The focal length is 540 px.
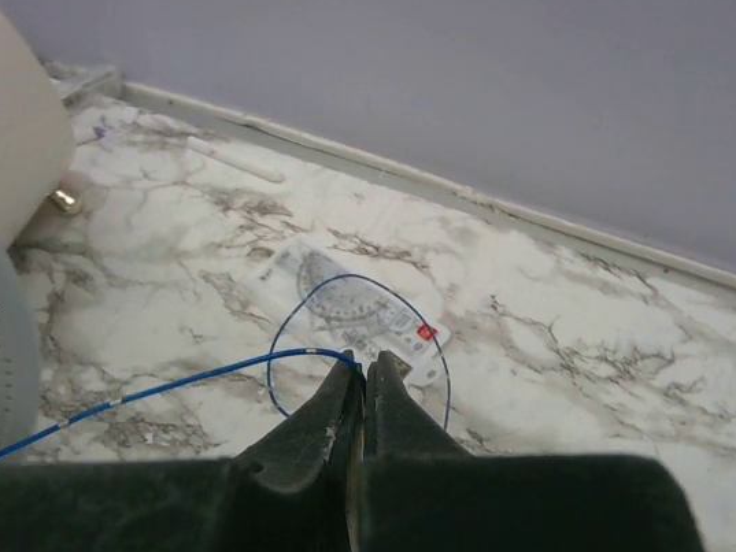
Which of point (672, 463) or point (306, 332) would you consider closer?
point (672, 463)

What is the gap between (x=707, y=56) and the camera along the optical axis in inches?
13.62

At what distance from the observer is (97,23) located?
64.7 centimetres

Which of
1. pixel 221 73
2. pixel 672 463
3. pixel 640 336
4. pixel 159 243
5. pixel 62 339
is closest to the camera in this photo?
pixel 672 463

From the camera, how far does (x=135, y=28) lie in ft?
2.037

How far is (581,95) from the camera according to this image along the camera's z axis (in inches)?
16.15

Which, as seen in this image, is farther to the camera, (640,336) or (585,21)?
(640,336)

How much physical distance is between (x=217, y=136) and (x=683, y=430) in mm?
530

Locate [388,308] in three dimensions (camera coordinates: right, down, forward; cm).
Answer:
(1.7, 2.7, 44.6)

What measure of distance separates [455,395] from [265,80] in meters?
0.387

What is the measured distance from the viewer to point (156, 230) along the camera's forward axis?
52.4 cm

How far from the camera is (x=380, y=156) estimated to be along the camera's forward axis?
567 millimetres

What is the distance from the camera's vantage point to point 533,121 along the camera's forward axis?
1.475 ft

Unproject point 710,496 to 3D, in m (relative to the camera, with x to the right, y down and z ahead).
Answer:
(0.230, 0.148, 0.342)

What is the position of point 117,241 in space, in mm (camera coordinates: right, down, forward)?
(-238, -32, 520)

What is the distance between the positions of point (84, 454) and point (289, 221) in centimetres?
25.8

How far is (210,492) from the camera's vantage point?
0.033 m

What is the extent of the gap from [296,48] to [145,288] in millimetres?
265

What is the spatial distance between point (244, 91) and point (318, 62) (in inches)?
4.89

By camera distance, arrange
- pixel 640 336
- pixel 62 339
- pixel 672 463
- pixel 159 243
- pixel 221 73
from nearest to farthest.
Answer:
1. pixel 672 463
2. pixel 640 336
3. pixel 62 339
4. pixel 159 243
5. pixel 221 73

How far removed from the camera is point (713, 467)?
1.157 ft

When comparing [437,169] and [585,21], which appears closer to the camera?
[585,21]
